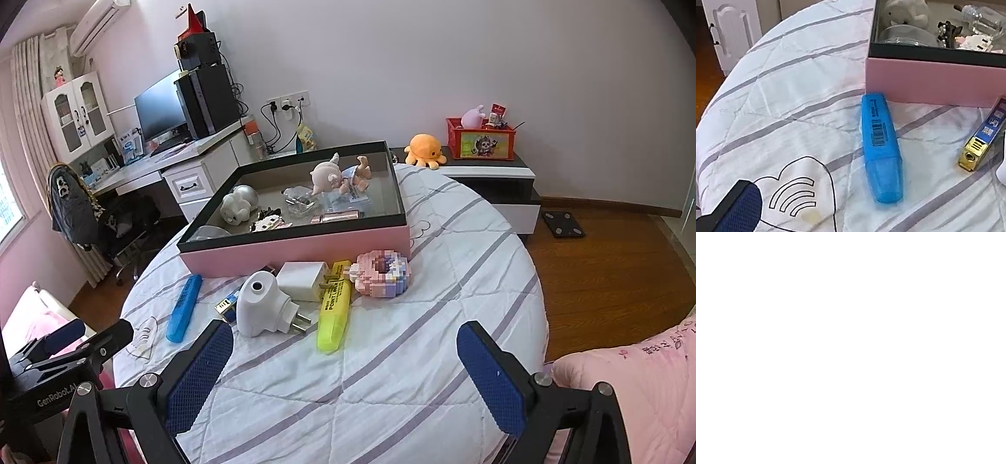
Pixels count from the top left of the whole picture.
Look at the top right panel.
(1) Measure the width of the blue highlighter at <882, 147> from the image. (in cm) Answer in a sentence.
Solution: It measures about 2.6 centimetres.
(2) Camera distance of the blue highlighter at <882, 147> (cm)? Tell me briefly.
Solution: Depth: 22.0 centimetres.
